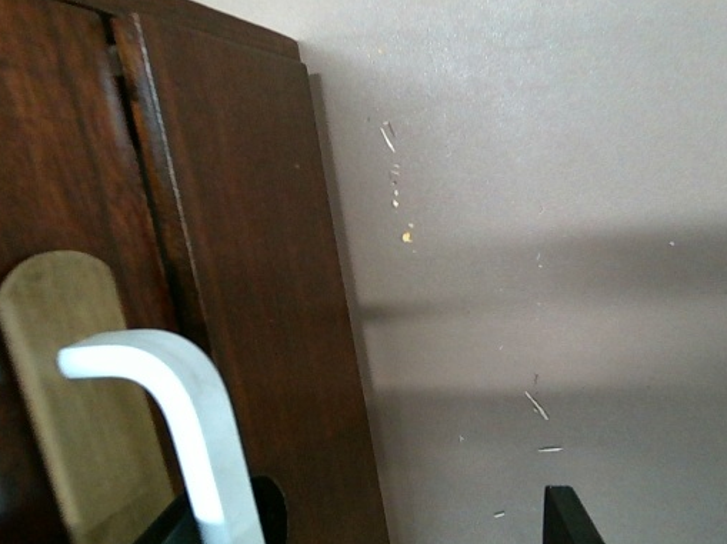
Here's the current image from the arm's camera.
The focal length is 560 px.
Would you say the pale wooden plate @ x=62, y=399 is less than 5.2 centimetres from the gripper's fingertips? no
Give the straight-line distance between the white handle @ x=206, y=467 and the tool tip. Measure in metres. My estimate: 0.06 metres.
